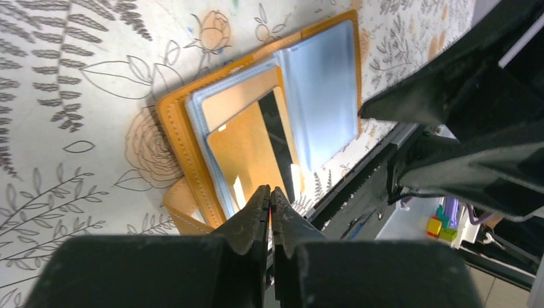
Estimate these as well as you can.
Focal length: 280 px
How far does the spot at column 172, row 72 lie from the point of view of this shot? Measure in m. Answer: Approximately 0.121 meters.
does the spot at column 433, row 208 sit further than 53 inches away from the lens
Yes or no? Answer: no
